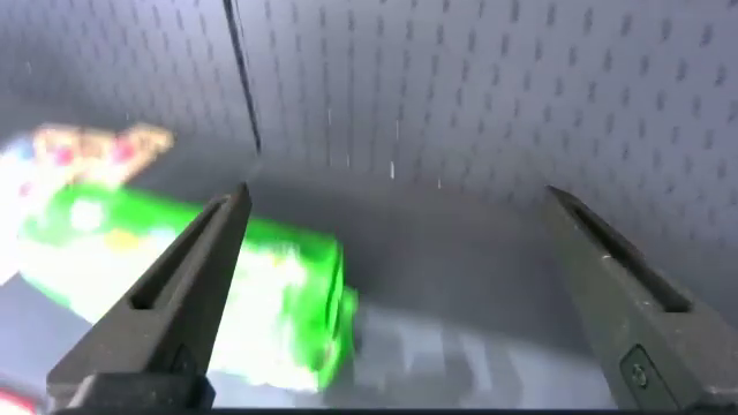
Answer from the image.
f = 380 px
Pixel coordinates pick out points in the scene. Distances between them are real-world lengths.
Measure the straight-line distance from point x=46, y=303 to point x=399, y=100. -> 0.353 metres
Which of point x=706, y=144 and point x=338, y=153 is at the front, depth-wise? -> point x=706, y=144
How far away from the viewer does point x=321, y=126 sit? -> 0.433 metres
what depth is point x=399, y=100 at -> 0.383 metres
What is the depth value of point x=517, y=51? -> 0.322 metres
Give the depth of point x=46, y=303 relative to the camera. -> 0.301 metres
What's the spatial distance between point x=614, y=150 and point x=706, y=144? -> 0.069 metres
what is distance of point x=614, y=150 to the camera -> 0.351 metres
